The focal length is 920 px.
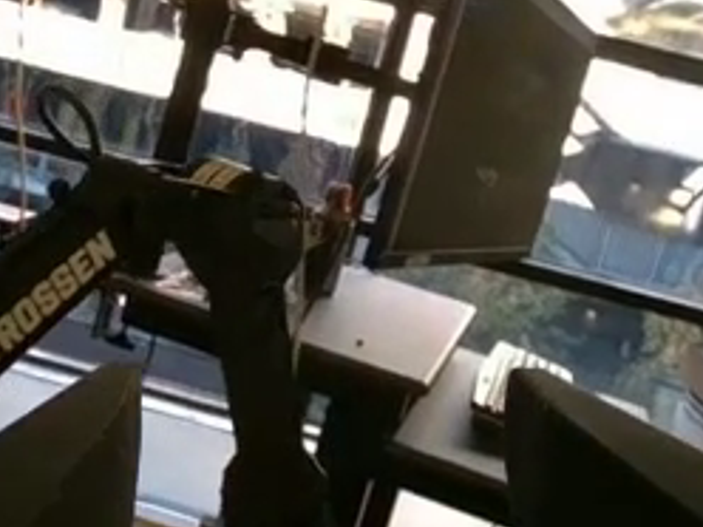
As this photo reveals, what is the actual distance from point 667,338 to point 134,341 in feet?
9.42

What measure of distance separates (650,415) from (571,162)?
103.9 cm

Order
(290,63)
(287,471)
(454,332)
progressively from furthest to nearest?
(454,332), (290,63), (287,471)

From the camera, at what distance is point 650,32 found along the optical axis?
3525 mm

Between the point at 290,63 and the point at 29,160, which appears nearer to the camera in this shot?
the point at 290,63

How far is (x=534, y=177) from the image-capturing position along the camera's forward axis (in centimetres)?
138.9

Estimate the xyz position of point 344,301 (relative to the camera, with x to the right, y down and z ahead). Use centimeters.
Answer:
(-1.6, 6.0, 145.4)

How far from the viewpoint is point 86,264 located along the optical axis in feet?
1.62

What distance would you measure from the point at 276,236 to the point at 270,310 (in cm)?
5.4

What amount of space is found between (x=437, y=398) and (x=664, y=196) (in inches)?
101.90

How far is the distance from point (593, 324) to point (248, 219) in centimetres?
332.4

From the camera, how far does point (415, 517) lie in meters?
1.23

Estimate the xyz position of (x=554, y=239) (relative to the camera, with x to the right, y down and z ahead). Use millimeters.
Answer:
(765, -94, 3657)

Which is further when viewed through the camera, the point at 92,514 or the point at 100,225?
the point at 100,225

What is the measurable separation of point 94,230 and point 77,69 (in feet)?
10.23

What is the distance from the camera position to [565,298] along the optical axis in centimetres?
367.4

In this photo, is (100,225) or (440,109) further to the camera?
(440,109)

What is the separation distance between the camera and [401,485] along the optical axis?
1137 millimetres

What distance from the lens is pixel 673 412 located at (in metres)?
3.73

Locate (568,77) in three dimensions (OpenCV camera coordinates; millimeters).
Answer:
(309, -270, 1374)

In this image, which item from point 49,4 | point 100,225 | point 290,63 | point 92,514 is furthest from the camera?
point 49,4

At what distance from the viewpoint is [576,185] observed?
3.63m

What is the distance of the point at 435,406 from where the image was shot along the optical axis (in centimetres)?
130.0
